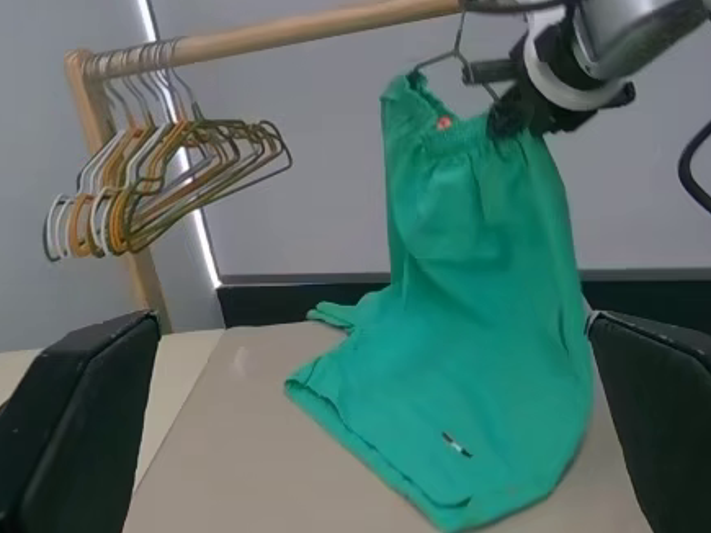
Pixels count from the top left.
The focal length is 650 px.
the spot at 509,113/the teal-green shorts located at 486,314 farther from lens: The teal-green shorts located at 486,314
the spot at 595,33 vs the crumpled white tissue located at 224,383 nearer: Crumpled white tissue not visible
